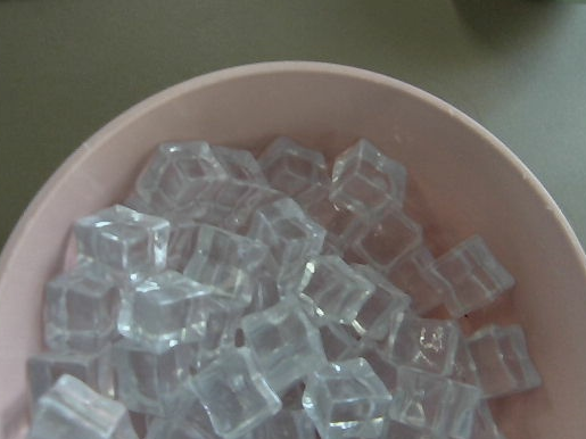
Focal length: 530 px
The ice located at 345,399 is roughly 0.031 m across.
